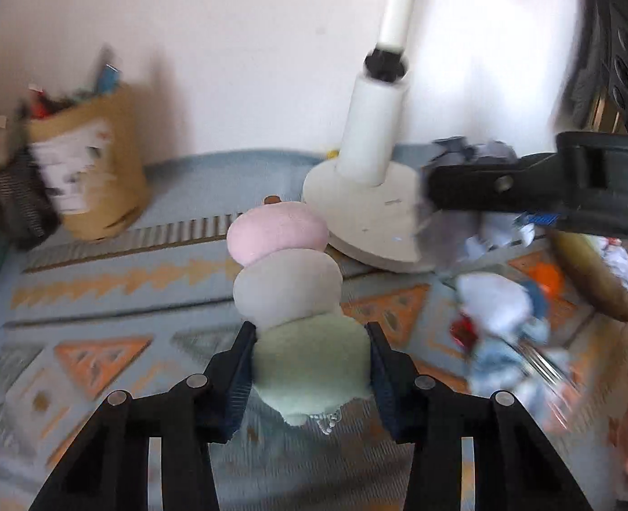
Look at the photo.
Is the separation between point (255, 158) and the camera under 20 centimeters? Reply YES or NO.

NO

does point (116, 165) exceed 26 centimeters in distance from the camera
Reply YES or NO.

NO

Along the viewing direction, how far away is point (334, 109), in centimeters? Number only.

27.7

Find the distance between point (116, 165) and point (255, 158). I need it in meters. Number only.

0.152

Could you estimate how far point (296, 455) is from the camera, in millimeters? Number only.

117

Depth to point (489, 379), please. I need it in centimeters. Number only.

14.2

